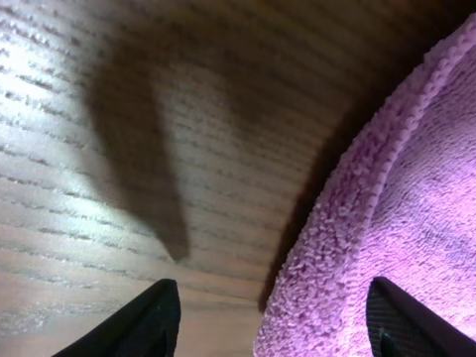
need to line up on the fuzzy purple fabric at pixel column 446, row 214, how much each way
Answer in centimeters.
Right 6.5 centimeters / up 1.0 centimeters
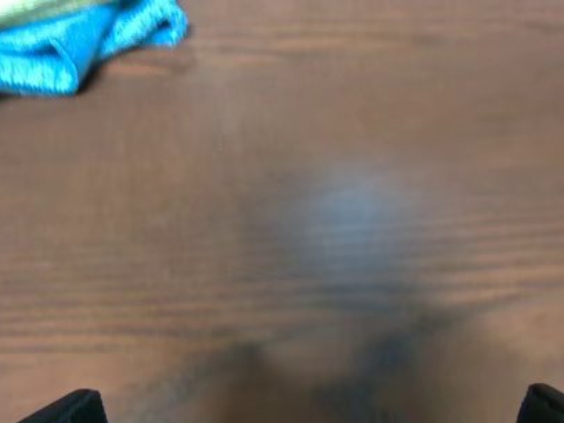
need to line up on the cloth at pixel column 31, row 60, how much each way
Answer in centimeters.
Left 15.8 centimeters / up 5.7 centimeters
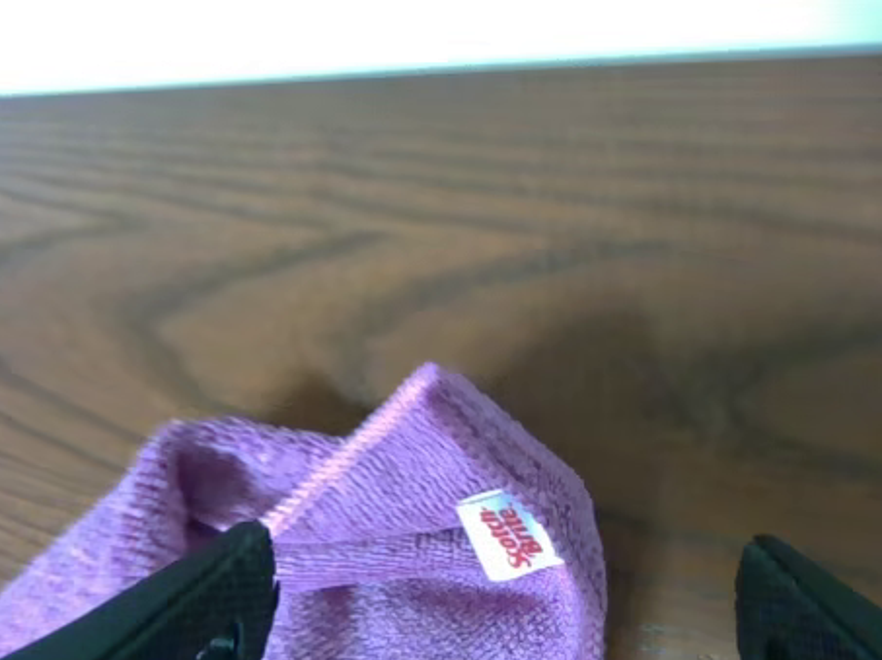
need to line up on the fuzzy purple fabric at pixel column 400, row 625, how much each way
Answer in centimeters.
Left 2.7 centimeters / down 6.1 centimeters
